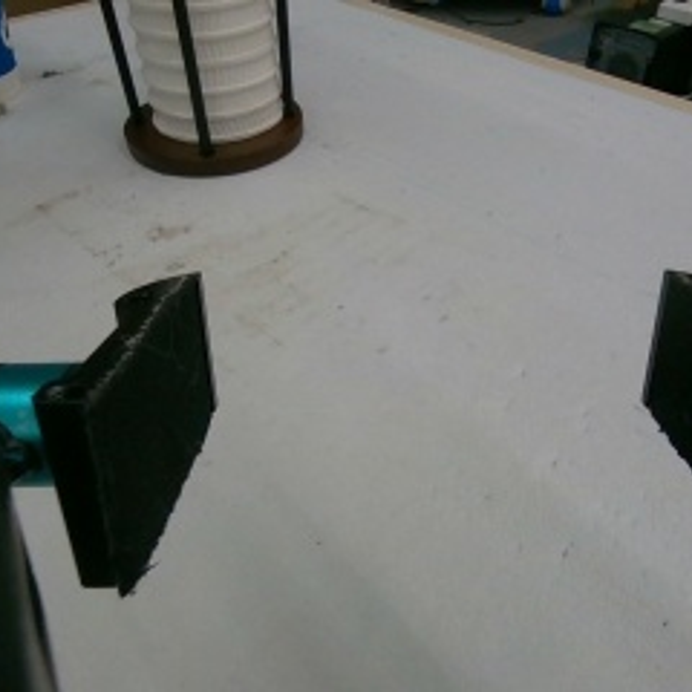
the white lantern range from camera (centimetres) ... 33.3
